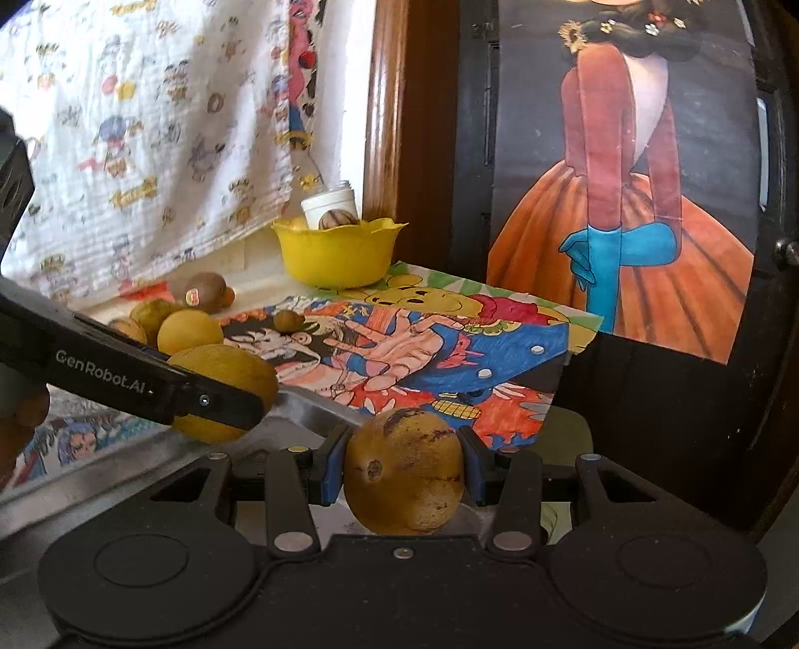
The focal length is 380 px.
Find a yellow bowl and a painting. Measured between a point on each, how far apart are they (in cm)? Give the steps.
Yellow bowl: at (345, 255), depth ≈ 50.3 cm
Painting: at (628, 178), depth ≈ 58.9 cm
Gap in the image plane ≈ 56.4 cm
Depth gap = 58.9 - 50.3 = 8.6 cm
Straight-line distance = √(gap in the image plane² + depth gap²) = √(56.4² + 8.6²) = 57.1 cm
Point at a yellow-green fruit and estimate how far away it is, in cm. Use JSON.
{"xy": [225, 363], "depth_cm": 17.6}
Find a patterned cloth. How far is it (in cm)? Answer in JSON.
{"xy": [151, 111], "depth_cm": 32.8}
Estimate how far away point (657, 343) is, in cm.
65.4
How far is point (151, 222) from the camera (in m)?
0.393
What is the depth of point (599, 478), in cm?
7.8
